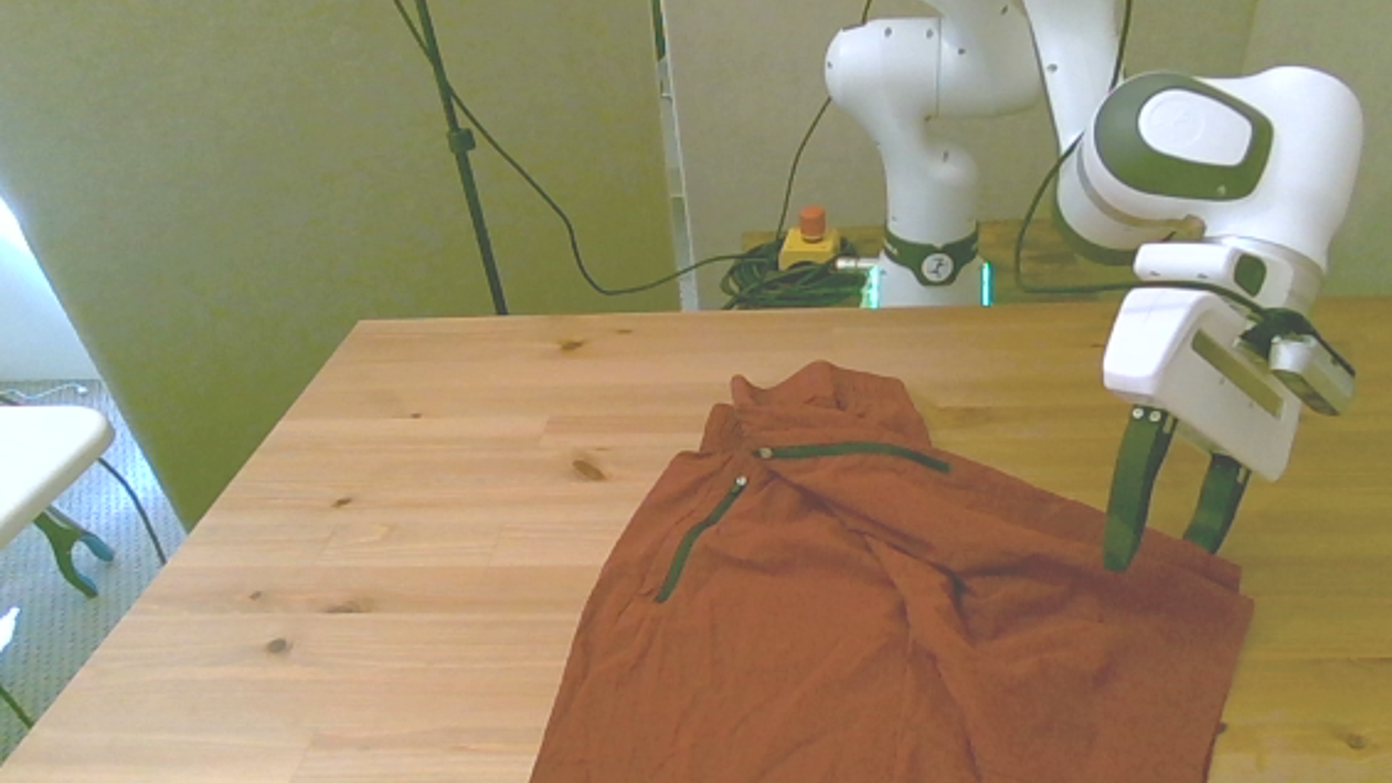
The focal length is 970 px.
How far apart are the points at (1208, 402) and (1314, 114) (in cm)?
19.8
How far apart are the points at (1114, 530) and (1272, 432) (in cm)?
15.0
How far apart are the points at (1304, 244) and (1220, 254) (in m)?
0.078
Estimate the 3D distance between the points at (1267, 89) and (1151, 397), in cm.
22.3
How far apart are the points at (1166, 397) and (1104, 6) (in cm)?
34.0
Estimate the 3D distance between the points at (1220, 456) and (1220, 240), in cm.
14.8
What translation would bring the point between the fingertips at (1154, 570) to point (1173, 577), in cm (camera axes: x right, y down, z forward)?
2.5, 1.1, 3.0
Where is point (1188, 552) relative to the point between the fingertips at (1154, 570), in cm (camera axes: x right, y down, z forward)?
3.4, -0.6, 2.9
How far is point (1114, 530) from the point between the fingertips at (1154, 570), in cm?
5.1
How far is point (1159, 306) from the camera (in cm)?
57.3
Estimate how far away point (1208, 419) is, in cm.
60.4
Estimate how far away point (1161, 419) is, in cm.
58.5
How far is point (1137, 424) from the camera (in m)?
0.595
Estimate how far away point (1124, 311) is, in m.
0.589
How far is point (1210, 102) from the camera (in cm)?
60.8
